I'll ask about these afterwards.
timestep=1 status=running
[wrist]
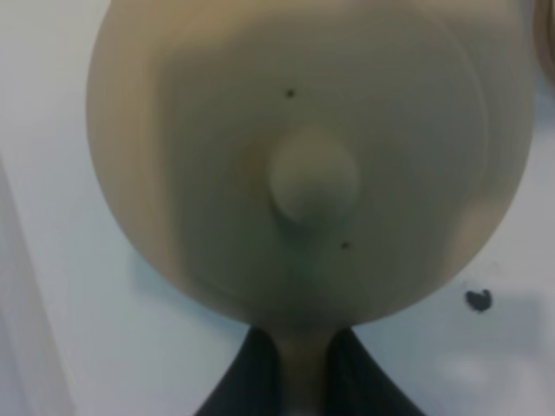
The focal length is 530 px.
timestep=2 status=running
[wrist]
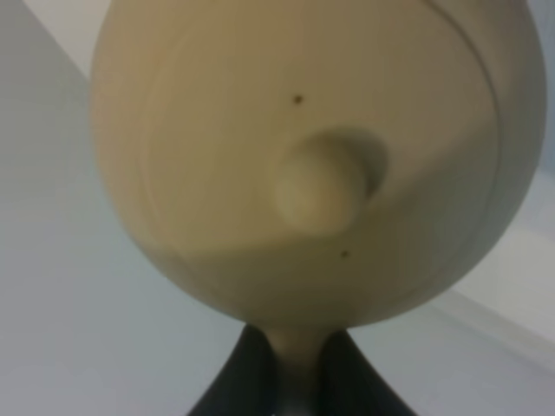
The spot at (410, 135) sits 8.5 cm from the camera.
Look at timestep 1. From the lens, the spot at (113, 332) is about 30.5 cm away.
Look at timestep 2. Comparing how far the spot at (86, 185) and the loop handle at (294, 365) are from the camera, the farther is the spot at (86, 185).
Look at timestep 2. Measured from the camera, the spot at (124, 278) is 38.7 cm away.
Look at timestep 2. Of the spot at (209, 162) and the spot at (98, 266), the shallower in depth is the spot at (209, 162).
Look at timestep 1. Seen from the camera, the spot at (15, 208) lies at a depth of 32.9 cm.
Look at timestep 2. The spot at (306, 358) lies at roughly 9.8 cm from the camera.
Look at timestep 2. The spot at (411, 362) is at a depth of 35.9 cm.
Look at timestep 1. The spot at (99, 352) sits 31.7 cm from the camera.
